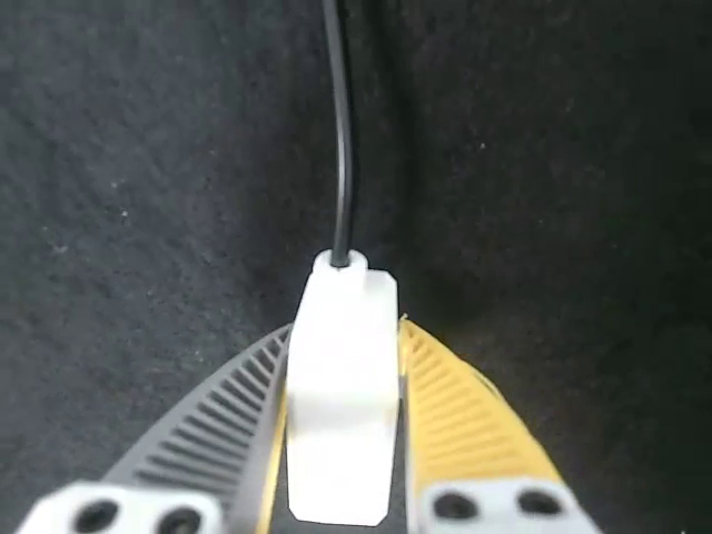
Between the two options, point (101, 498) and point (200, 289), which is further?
point (200, 289)

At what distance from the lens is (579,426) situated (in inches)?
5.08

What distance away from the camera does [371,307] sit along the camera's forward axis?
106mm

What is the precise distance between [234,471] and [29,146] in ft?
0.257

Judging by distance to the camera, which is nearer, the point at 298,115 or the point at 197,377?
the point at 298,115

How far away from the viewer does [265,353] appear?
0.108 metres

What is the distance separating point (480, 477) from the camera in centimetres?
7.7

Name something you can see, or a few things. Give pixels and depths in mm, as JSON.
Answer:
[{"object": "white plug", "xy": [343, 402], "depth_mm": 97}, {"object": "black bench", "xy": [135, 167], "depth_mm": 107}]

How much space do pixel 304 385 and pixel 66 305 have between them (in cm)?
6.3

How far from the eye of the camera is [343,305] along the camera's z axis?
0.104 metres

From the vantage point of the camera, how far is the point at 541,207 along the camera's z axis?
10.8 cm

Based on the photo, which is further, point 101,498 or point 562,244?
point 562,244

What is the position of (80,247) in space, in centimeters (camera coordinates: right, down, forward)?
(-5.9, -0.3, 11.4)

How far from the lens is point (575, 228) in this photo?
0.109 meters

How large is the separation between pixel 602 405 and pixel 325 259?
0.262 feet

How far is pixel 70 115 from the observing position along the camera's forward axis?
103mm

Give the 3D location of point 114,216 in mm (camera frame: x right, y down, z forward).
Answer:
(-50, -10, 111)
